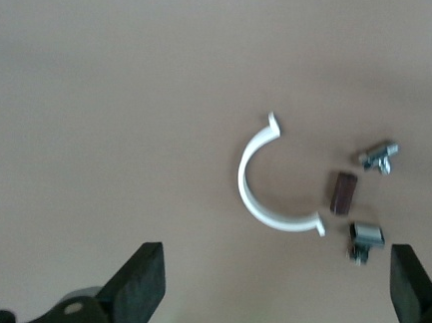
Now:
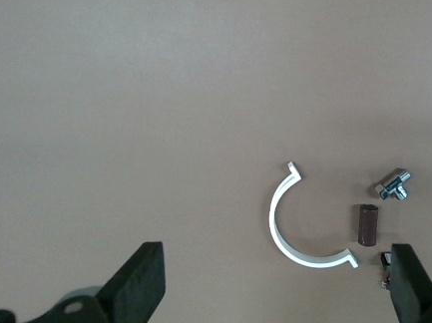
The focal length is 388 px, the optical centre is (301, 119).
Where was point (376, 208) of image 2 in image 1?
[355, 179]
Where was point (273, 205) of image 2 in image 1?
[245, 158]
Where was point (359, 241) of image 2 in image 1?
[331, 208]
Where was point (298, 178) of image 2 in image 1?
[277, 133]
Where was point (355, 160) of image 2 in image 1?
[343, 122]
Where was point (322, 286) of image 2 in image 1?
[284, 247]
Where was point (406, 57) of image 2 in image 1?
[422, 17]
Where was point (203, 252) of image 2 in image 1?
[161, 194]
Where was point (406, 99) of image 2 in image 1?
[412, 65]
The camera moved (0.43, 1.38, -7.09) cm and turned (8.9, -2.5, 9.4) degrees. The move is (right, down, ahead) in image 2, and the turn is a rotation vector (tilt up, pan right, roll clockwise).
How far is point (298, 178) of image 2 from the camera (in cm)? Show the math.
Same point in image 1: (277, 133)
Lens distortion: small
Corrected for the turn = (277, 133) rotated by (-8.9, 2.5, -9.4) degrees = (301, 196)
Shift in y = 196 - 178 = 18 px
Pixels from centre = 196 - 119 = 77 px
Depth = (focal length × move down - pixels from centre × move ahead) / shift = (388 × 1.38 - 77 × (-7.09)) / 18 = (535.44 - (-545.93)) / 18 = 1081.37 / 18 = 60.1 cm
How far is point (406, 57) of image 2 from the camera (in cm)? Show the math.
Same point in image 1: (422, 17)
Lens distortion: small
Corrected for the turn = (422, 17) rotated by (-8.9, 2.5, -9.4) degrees = (423, 59)
Shift in x = 423 - 406 = 17 px
Pixels from centre = 423 - 301 = 122 px
Depth = (focal length × move right - pixels from centre × move ahead) / shift = (388 × 0.43 - 122 × (-7.09)) / 17 = (166.84 - (-864.98)) / 17 = 1031.82 / 17 = 60.7 cm
